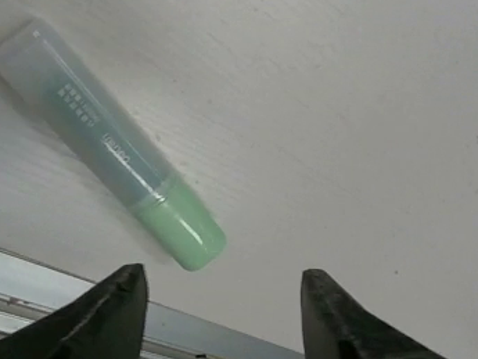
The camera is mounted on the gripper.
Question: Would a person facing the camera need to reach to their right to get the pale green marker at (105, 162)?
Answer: Yes

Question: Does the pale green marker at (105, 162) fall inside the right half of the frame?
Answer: No

